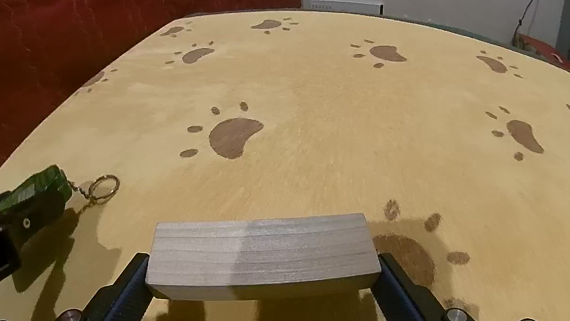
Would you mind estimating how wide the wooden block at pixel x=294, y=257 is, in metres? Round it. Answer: 0.03 m
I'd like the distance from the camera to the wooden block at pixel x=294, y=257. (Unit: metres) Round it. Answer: Close to 0.11 m.
